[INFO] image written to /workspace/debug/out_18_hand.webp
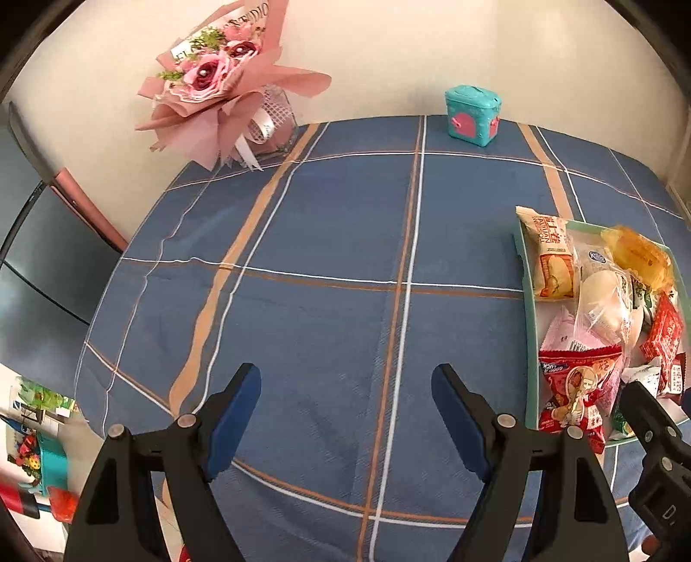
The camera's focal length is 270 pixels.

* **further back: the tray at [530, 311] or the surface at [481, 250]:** surface at [481, 250]
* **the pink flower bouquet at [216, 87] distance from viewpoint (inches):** 9.6
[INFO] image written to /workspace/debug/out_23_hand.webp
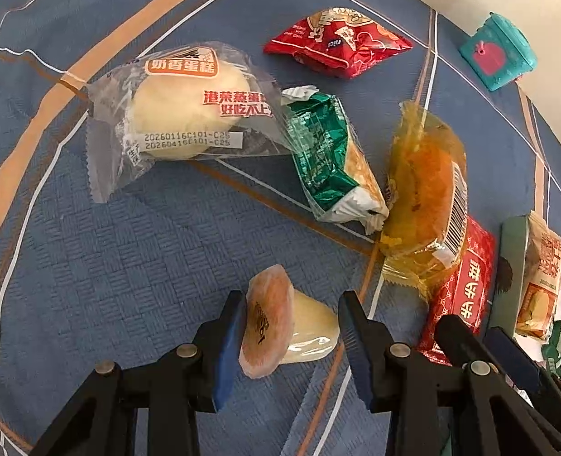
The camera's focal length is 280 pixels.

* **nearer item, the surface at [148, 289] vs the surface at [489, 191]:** surface at [148, 289]
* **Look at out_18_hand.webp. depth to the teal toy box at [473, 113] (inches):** 11.4
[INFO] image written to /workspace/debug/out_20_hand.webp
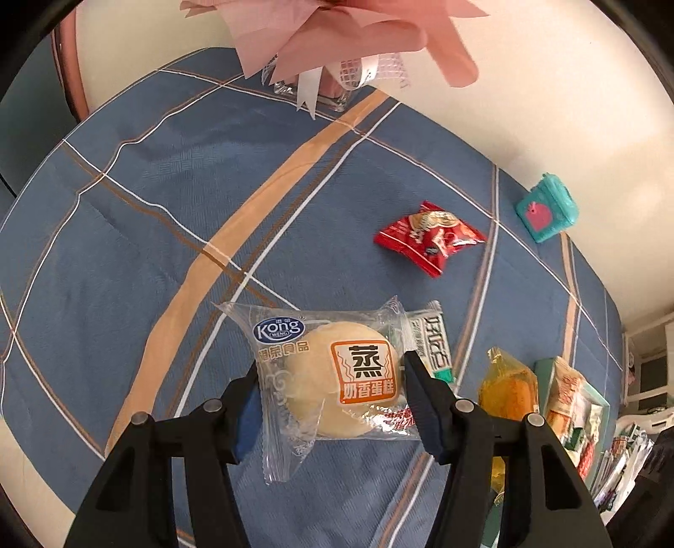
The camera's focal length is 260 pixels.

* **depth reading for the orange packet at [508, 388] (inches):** 5.4
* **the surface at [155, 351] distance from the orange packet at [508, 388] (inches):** 9.8
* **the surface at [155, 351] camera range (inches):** 5.9
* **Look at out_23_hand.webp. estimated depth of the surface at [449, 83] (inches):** 8.4
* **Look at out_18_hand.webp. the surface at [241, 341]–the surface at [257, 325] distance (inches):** 1.0
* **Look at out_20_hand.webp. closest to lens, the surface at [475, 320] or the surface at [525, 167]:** surface at [475, 320]
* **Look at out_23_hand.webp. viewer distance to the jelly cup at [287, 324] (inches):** 3.9
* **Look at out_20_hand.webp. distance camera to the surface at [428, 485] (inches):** 6.5
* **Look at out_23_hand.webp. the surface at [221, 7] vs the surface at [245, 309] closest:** surface at [245, 309]
